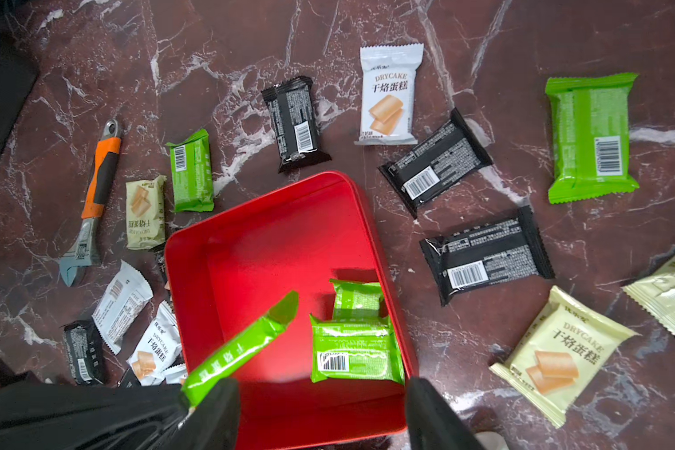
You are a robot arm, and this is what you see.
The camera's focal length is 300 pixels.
Prompt: Tell me: right or left, which direction moves the gripper toward the black cookie packet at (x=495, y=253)?
(A) left
(B) right
Response: (B) right

Prompt: right or left: the red storage box at (x=299, y=236) position relative to gripper in the photo?
(A) left
(B) right
Response: (A) left

